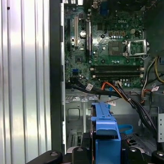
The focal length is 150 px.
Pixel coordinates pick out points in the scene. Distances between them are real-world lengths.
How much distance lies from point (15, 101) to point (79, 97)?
24.9 centimetres

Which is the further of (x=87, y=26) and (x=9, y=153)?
(x=9, y=153)

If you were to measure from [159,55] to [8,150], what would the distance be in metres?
0.528

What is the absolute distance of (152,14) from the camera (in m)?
0.401

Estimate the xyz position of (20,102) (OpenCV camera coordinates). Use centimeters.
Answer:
(-18.3, 6.2, 46.2)

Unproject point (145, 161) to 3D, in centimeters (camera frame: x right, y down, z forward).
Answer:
(4.1, 5.1, 9.2)

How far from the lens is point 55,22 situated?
11.39 inches

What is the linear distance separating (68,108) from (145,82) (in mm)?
245

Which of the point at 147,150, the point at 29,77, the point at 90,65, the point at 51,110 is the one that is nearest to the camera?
the point at 51,110

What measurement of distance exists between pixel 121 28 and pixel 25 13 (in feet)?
0.959

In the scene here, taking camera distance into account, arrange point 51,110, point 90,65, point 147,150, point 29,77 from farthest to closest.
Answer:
point 29,77, point 90,65, point 147,150, point 51,110

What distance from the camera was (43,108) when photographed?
1.513 ft

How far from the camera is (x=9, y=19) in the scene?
1.530ft

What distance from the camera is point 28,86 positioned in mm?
463

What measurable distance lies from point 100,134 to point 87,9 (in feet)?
1.351

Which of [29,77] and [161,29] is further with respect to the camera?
[29,77]

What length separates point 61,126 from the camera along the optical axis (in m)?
0.292

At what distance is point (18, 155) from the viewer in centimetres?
46.1

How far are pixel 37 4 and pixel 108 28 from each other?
22.9 centimetres

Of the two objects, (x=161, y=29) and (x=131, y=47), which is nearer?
(x=161, y=29)

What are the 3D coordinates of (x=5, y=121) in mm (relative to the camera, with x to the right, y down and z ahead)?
(-224, 119, 461)

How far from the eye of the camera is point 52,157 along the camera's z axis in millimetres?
105

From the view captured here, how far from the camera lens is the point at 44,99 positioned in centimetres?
46.2
